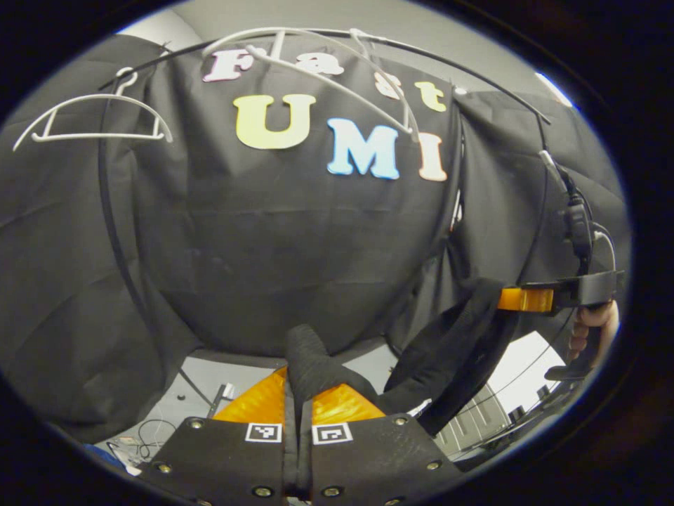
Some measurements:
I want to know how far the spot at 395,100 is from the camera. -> roughly 73.6 centimetres
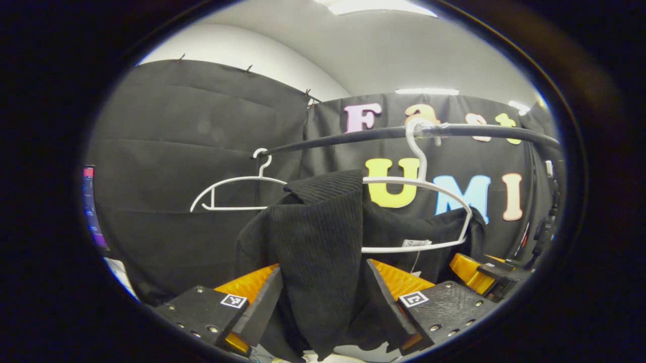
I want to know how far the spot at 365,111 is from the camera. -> roughly 107.5 centimetres
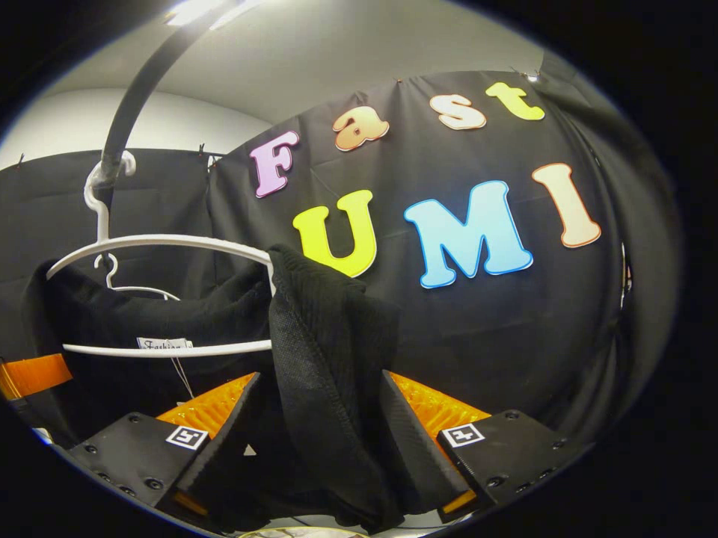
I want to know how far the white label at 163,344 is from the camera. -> roughly 12.2 centimetres
